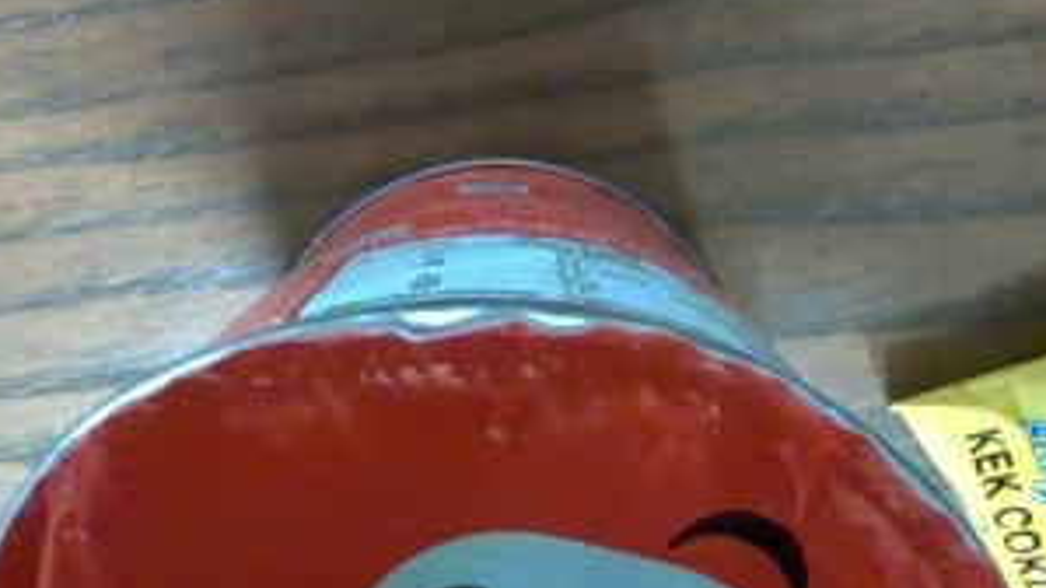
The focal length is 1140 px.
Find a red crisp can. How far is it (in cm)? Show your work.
Pixel: (477, 561)
Endpoints: (22, 493), (928, 493)
Size in pixels = 928 − 22 = 906 px
Physical size ≈ 4.8 cm
Distance from the camera = focal length × physical size ÷ size in pixels = 1140 × 4.8 ÷ 906 = 6.0 cm
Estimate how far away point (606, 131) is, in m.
0.16
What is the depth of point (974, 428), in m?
0.15
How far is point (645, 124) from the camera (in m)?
0.16
